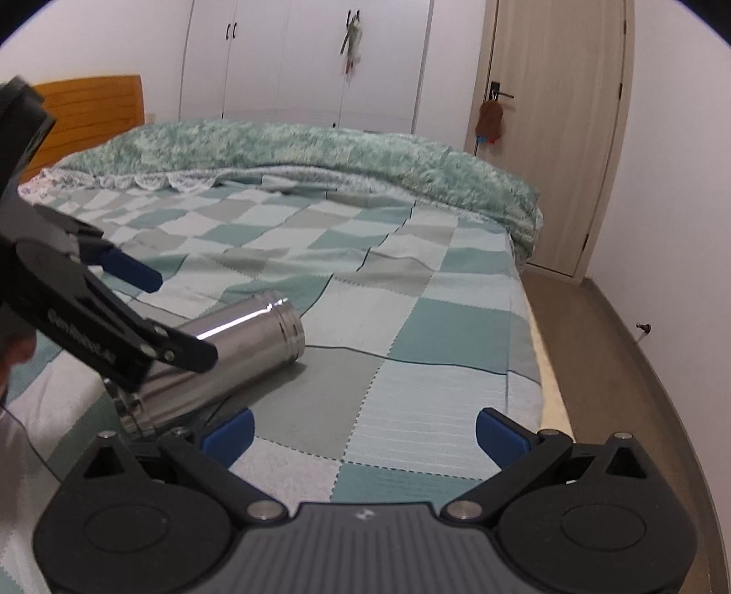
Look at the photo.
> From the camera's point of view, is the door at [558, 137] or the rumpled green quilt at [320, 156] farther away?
the door
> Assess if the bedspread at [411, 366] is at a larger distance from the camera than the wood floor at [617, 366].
no
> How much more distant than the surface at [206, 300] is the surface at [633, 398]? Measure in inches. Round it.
approx. 27 inches
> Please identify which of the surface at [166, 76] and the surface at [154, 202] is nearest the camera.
the surface at [154, 202]
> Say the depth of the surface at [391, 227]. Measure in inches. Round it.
approx. 23 inches
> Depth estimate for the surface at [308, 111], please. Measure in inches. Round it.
approx. 67 inches
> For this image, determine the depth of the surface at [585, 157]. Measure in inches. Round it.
approx. 57 inches
